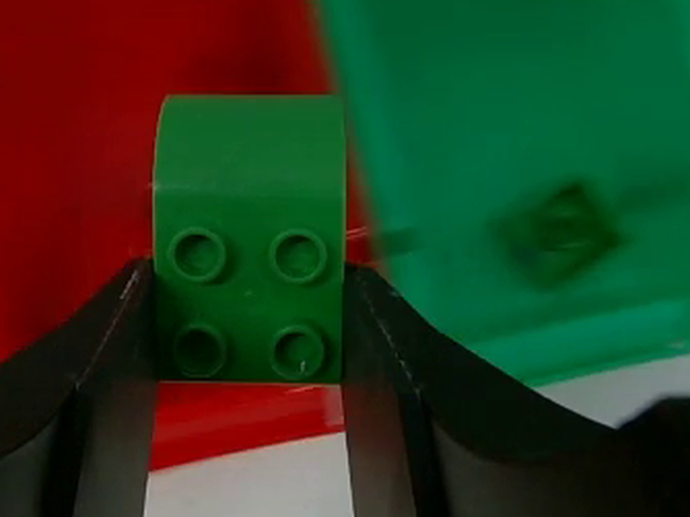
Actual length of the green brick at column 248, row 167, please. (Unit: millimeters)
48
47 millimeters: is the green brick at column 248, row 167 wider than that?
no
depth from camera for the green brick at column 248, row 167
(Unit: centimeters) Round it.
13
